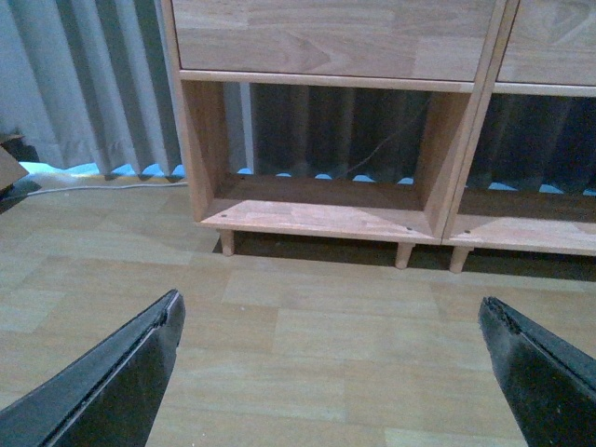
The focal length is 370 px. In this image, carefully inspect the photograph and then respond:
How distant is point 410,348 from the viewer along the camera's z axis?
2.474 feet

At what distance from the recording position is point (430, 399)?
669mm

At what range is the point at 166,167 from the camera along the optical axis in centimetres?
125.2

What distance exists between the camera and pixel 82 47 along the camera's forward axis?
1055 millimetres

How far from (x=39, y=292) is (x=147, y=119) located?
0.591m

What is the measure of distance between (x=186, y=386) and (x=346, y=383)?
11.58 inches

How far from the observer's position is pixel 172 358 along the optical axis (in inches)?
3.61

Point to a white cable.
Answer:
(74, 188)

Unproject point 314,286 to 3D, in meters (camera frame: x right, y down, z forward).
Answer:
(0.040, 0.137, 0.890)

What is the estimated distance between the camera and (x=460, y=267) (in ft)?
3.165

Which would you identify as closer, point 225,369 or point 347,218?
point 225,369

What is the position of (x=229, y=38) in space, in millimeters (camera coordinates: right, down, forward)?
(-125, -349, 678)

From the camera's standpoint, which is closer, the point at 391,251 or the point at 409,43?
the point at 409,43

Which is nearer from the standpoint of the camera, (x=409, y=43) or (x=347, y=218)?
(x=409, y=43)

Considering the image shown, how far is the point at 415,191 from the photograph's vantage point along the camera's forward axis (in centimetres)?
112.8

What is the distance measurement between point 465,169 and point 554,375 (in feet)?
2.694

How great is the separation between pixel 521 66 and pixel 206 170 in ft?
2.407

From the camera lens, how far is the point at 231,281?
0.893m
